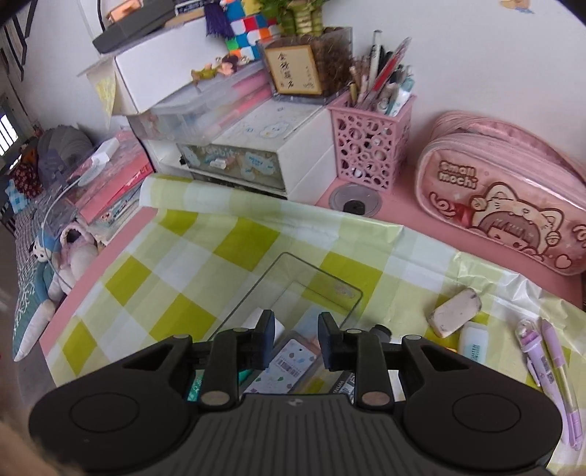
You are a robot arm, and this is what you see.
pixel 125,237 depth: 325 mm
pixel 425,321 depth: 201 mm
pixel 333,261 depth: 250 mm
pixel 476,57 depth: 164 mm
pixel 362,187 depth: 299 mm
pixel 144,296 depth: 262 mm
